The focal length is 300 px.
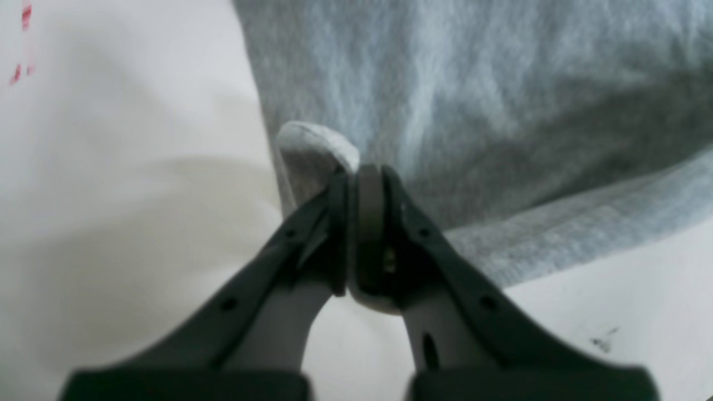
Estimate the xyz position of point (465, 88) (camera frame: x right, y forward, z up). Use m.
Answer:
(0.057, 0.166, 0.064)

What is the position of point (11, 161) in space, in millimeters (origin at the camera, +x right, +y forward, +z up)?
(-240, 202, 29)

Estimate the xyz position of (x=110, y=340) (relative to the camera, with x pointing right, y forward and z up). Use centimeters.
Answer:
(-18.0, 21.3, -9.8)

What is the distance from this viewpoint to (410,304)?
0.09m

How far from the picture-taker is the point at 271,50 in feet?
0.57

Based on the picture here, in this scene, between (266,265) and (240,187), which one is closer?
(266,265)

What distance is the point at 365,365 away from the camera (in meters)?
0.20

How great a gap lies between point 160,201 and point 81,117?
0.243 ft

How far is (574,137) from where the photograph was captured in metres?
0.16

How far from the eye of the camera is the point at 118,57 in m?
0.18

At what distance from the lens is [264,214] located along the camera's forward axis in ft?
0.62

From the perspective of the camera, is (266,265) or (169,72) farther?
(169,72)

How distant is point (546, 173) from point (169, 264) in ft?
0.78

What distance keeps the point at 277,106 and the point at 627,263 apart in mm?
227

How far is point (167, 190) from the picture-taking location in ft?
0.63

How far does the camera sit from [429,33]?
164 mm

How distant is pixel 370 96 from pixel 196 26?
11.2 centimetres

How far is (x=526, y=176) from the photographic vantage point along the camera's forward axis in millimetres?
161

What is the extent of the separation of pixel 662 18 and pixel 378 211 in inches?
7.55

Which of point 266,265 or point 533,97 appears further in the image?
point 533,97

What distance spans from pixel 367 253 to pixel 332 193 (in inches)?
0.88
